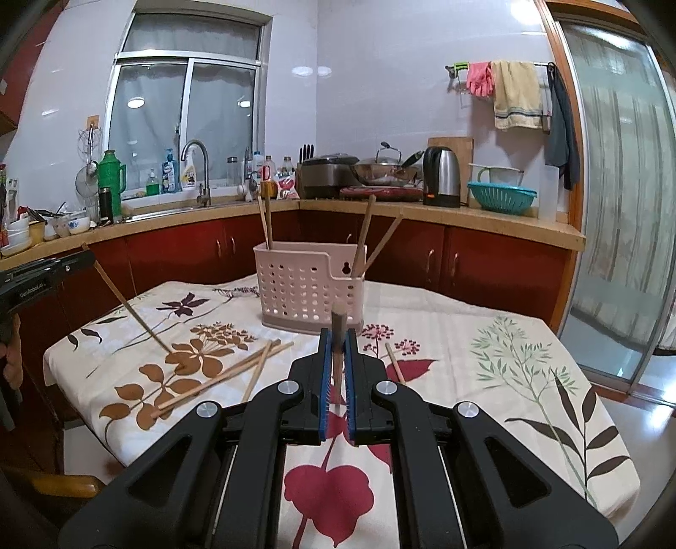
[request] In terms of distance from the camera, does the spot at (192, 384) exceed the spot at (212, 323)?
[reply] Nope
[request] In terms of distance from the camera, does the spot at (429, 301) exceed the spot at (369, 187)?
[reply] Nope
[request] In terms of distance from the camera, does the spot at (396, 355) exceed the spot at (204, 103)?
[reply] Nope
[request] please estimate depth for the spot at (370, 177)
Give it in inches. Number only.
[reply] 43.7
